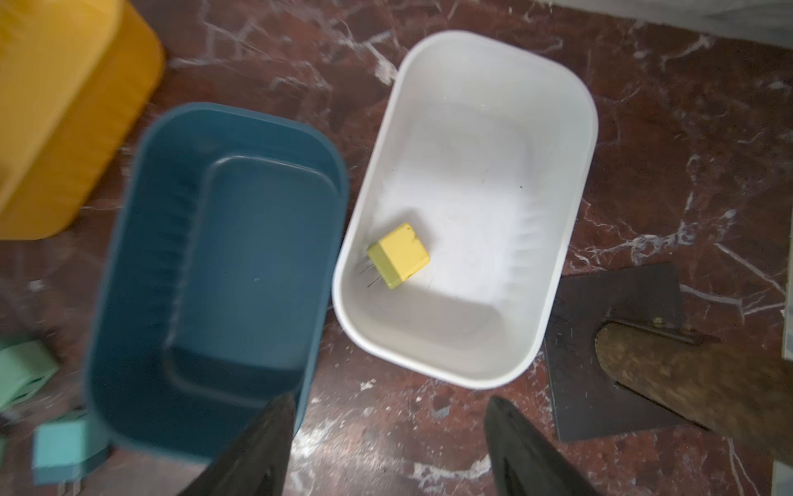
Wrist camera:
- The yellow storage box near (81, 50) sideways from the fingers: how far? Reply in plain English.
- 30.9 cm left to line up with the yellow storage box.
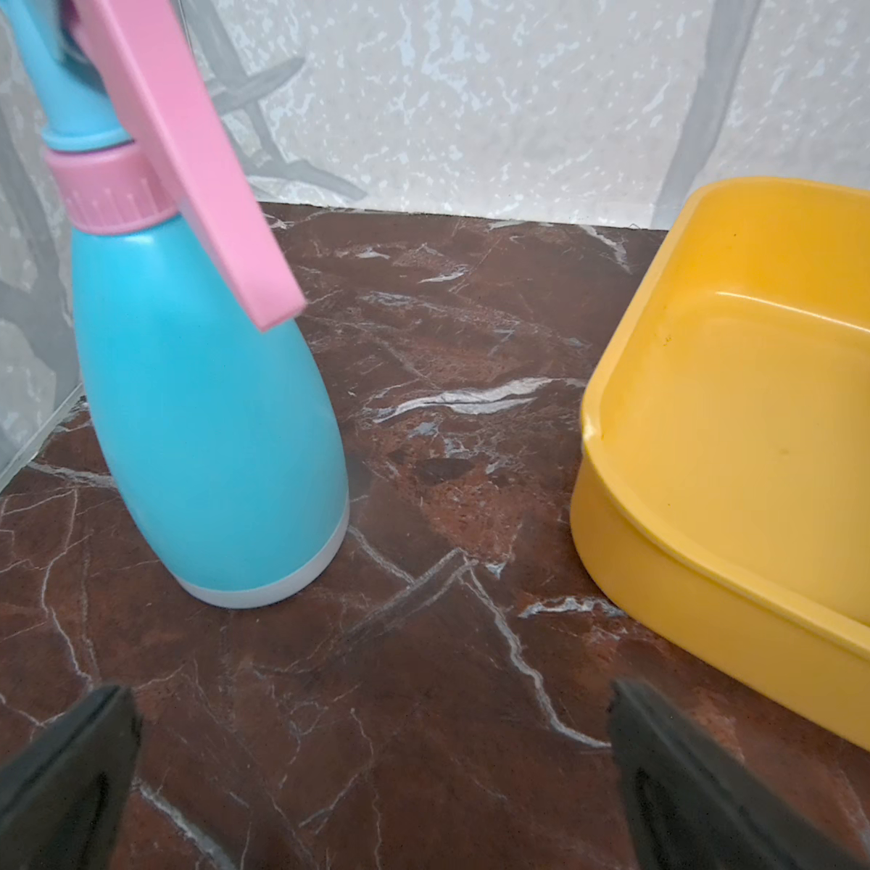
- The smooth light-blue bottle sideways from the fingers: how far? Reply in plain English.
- 4.3 cm left to line up with the smooth light-blue bottle.
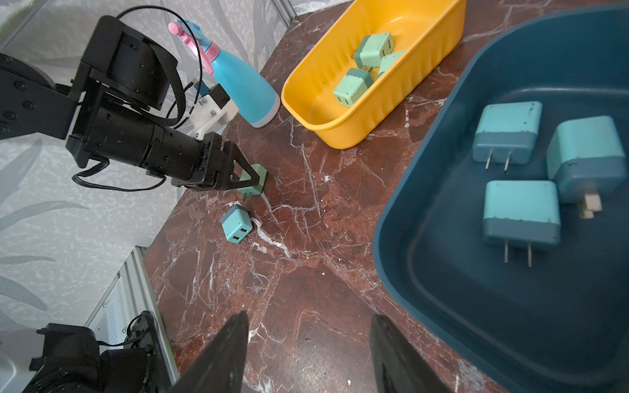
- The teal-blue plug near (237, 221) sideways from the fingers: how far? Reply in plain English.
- 11.3 cm left to line up with the teal-blue plug near (237, 221).
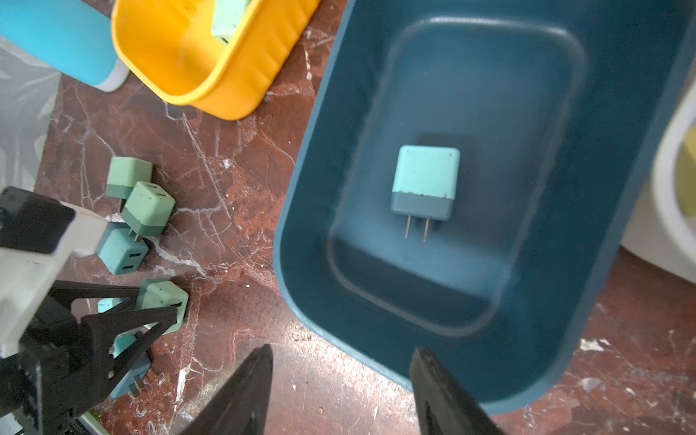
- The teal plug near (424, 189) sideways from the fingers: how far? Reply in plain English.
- 5.6 cm right to line up with the teal plug near (424, 189).
